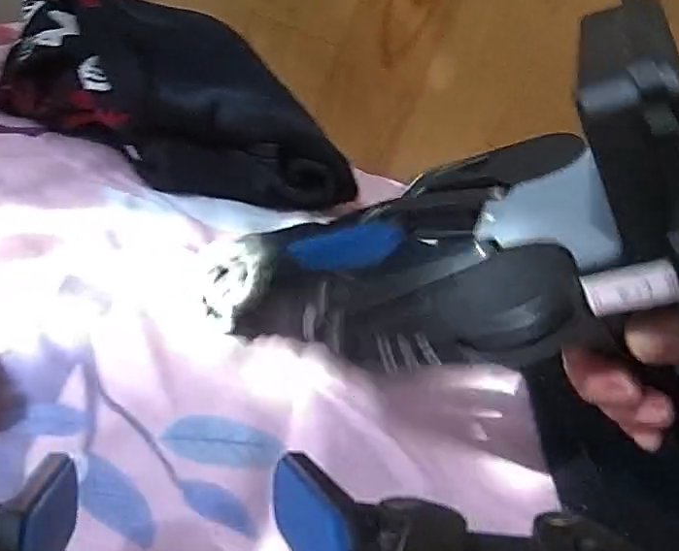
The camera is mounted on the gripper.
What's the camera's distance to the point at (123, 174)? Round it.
roughly 39 cm

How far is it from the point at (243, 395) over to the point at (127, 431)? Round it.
roughly 5 cm

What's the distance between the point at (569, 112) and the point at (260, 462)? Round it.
roughly 62 cm

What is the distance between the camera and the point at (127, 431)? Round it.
roughly 21 cm

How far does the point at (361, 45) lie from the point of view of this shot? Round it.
roughly 69 cm

